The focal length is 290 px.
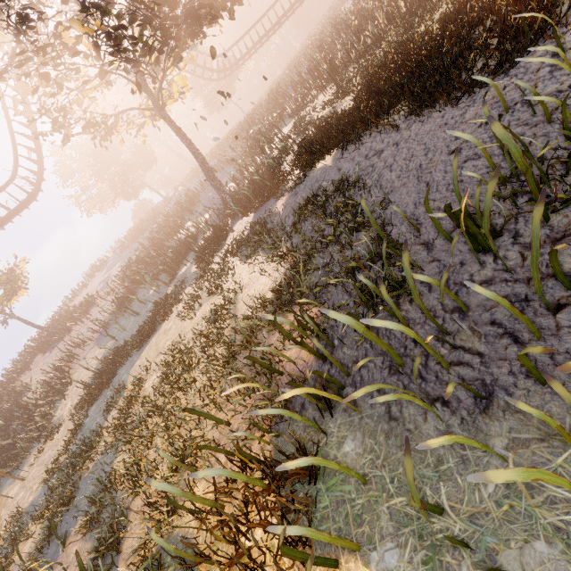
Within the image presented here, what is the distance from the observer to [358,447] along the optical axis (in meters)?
2.92

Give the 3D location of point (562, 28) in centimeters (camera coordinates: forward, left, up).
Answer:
(445, -432, 401)

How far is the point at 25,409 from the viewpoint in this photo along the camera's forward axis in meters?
18.3

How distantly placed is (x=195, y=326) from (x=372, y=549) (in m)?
7.71

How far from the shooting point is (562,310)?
2.30m

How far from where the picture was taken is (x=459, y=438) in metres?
1.83

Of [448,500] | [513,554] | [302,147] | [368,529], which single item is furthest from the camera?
[302,147]

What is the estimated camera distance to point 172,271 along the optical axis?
15203 millimetres

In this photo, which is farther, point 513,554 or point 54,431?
point 54,431

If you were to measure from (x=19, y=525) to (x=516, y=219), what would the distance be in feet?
49.2

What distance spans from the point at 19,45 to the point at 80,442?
15747 mm

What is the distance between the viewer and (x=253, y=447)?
13.3 feet

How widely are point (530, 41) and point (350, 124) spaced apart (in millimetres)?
5365

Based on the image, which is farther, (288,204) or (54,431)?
(54,431)

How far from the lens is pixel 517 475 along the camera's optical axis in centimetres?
139

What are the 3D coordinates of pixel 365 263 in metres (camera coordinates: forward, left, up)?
(4.47, -1.25, 0.34)

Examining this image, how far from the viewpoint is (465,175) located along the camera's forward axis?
162 inches

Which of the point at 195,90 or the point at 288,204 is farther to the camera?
the point at 195,90

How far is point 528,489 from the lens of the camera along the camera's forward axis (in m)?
1.88

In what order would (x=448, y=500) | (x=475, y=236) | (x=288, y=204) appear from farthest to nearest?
(x=288, y=204) > (x=475, y=236) > (x=448, y=500)

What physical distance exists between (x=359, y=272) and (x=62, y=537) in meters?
9.51

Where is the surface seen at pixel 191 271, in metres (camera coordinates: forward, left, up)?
(13.73, 4.53, 0.66)

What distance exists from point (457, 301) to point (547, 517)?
1.64 m
